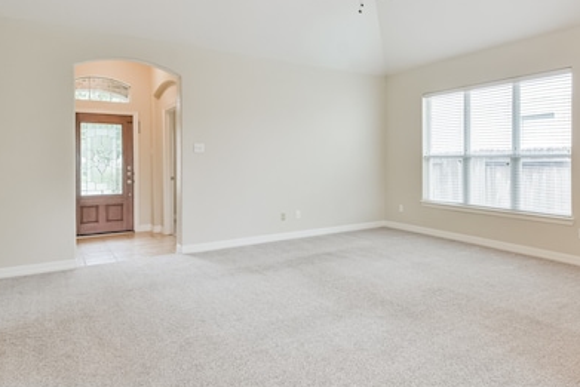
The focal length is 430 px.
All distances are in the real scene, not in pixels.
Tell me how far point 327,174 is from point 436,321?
4.07 m

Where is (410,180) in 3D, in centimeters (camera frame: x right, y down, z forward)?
(202, -23, 702)

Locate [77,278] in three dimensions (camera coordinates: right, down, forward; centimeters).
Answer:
(-214, 86, 501)

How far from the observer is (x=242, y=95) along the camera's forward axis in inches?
246

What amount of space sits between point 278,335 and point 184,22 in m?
4.02

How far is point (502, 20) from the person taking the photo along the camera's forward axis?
4.77 m

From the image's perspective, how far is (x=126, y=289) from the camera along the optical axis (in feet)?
14.7

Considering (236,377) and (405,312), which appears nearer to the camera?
(236,377)

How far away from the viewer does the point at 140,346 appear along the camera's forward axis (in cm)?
314

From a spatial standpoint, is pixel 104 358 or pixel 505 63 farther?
pixel 505 63

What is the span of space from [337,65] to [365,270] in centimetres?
361

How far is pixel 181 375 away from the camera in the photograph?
2.67 metres

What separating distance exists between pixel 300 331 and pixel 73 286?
103 inches

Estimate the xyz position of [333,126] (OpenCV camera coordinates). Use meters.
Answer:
(0.73, -1.10, 7.02)

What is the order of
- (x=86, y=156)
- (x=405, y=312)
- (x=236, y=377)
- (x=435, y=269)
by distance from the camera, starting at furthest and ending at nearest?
(x=86, y=156)
(x=435, y=269)
(x=405, y=312)
(x=236, y=377)

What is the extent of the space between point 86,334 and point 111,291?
1.08m

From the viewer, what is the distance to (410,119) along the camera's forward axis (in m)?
6.94

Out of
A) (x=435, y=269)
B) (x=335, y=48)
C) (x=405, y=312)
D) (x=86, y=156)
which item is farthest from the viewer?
(x=86, y=156)

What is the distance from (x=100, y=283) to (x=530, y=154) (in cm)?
503

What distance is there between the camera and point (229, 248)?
6.19 m

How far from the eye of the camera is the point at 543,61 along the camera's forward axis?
4707 millimetres

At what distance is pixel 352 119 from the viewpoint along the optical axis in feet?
23.6

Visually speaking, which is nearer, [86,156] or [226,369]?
[226,369]
